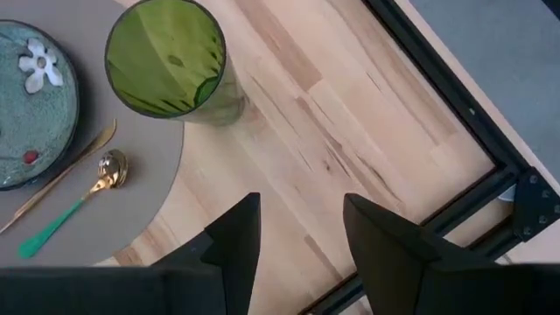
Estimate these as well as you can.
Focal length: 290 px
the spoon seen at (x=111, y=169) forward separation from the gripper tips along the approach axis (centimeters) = 21.7
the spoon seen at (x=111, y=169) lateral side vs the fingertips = left
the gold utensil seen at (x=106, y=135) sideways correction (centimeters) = left: 23.6
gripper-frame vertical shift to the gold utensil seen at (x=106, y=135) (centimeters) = down: 4.5
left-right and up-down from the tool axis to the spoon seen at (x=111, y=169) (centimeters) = left: 21.2 / down: 7.6
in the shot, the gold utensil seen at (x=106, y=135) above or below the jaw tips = above
